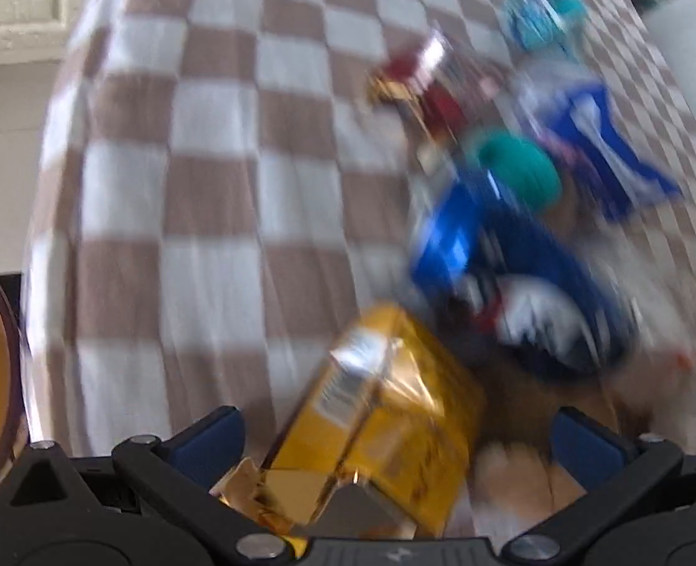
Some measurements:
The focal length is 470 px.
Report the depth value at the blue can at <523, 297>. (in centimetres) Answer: 15.3 centimetres.
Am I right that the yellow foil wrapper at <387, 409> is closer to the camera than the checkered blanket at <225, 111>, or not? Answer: Yes.
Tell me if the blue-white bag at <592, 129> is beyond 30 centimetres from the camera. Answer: No.
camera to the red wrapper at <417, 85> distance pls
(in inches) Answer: 8.0 inches.
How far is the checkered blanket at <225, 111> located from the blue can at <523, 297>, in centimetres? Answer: 14.4 centimetres.
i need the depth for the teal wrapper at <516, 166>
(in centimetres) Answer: 23.8 centimetres.
